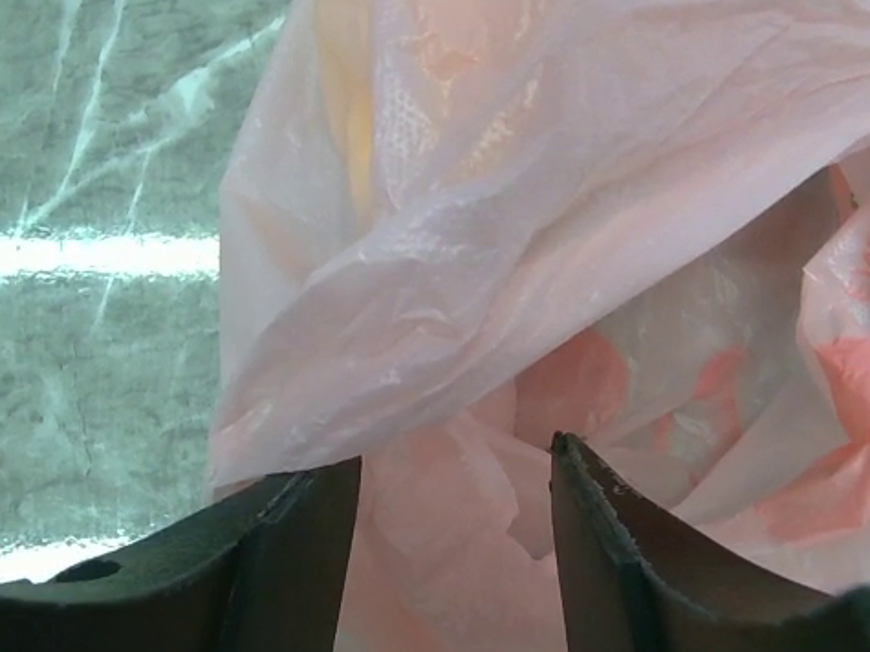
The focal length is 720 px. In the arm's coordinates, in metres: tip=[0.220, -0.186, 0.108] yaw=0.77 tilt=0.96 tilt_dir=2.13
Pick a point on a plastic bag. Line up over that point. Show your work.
Plastic bag: at (528, 130)
Spot straight below the gripper: (431, 438)
Gap right in the picture ≈ 0.010 m
Gap up in the picture ≈ 0.064 m
Picture right, in the arm's axes = (cos(yaw), sin(yaw)) = (cos(0.77), sin(0.77)) = (0.718, 0.696)
Picture up, in the arm's axes = (-sin(yaw), cos(yaw)) = (-0.696, 0.718)
Move = gap right × picture right + gap up × picture up = 0.010 × (0.718, 0.696) + 0.064 × (-0.696, 0.718) = (-0.037, 0.053) m
New position = tip + move = (0.220, -0.186) + (-0.037, 0.053) = (0.183, -0.133) m
Length of the move = √((-0.037)² + 0.053²) = 0.065 m
Already lined up (within 0.02 m)? 0.065 ≥ 0.02, so no
